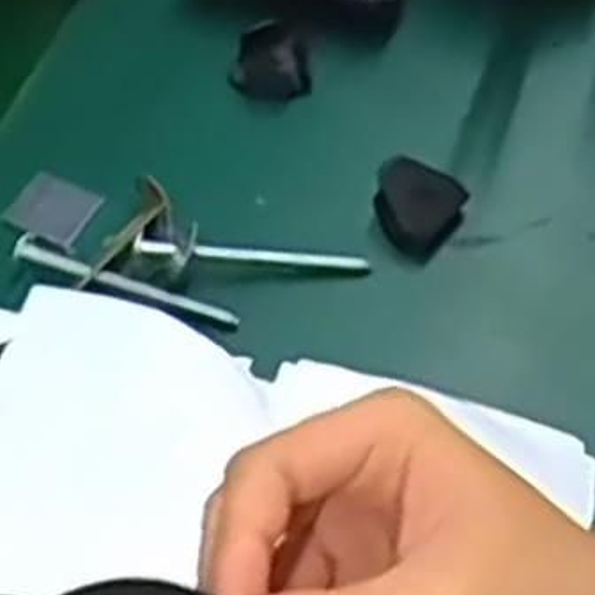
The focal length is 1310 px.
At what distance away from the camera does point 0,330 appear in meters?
0.481

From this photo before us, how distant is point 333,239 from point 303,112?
7.2 cm

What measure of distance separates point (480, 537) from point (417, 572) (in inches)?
0.74

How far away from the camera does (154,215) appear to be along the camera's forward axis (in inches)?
22.44

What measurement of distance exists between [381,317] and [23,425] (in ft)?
0.533

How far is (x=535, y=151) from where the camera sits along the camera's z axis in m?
0.586

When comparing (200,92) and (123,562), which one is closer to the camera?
(123,562)

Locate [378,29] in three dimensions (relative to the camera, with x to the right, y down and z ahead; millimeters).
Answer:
(38, -128, 620)

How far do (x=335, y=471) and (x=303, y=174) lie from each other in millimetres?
296

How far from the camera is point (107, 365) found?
1.538ft

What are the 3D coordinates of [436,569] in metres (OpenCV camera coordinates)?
(0.032, 0.061, 0.302)

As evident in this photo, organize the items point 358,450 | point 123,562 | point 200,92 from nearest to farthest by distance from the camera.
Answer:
point 358,450, point 123,562, point 200,92

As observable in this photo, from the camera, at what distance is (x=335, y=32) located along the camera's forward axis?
620mm

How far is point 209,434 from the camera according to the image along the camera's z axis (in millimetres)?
468

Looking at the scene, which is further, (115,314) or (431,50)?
(431,50)

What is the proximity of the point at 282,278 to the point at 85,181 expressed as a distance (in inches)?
4.21

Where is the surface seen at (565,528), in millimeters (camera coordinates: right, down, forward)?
(66, 57, 327)

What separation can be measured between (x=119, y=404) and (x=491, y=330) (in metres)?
0.165

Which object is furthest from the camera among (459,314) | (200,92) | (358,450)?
(200,92)

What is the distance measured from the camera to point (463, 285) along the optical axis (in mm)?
558

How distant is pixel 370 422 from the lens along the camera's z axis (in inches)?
12.61

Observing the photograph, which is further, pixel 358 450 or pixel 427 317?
pixel 427 317

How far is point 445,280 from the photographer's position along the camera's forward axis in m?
0.560
